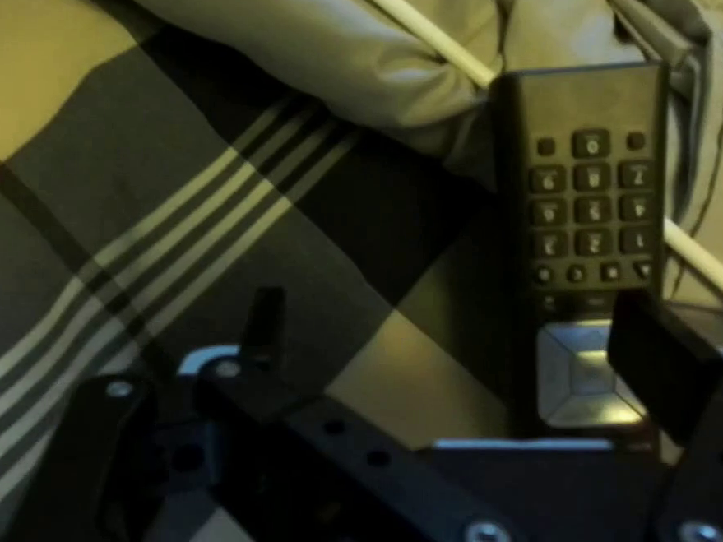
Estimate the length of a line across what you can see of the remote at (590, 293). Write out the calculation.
Physical span ≈ 11.1 cm
Edge pixels: (577, 68), (599, 427)
Apparent span = sqrt((599 - 577)^2 + (427 - 68)^2) = 360 px
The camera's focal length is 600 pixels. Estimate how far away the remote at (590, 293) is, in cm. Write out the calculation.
Distance from the camera = focal length * physical span / apparent span = 600 * 11.1 / 360 = 18.5 cm
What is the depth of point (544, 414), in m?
0.192
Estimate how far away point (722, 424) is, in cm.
9.3
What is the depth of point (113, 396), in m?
0.105
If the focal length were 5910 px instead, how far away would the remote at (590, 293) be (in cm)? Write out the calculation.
Distance from the camera = focal length * physical span / apparent span = 5910 * 11.1 / 360 = 182.2 cm
